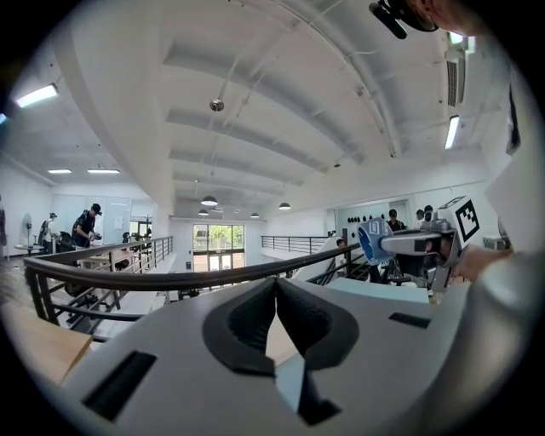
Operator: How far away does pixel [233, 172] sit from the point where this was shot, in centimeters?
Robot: I'd say 455.1 cm.
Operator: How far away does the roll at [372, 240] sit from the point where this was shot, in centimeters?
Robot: I'd say 19.2 cm.
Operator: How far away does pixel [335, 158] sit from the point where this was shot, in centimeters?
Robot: I'd say 403.4 cm.
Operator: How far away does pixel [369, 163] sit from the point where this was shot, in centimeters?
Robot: I'd say 370.2 cm.
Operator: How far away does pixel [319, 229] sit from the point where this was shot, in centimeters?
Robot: I'd say 538.6 cm.
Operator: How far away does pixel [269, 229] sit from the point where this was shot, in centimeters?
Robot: I'd say 684.6 cm.
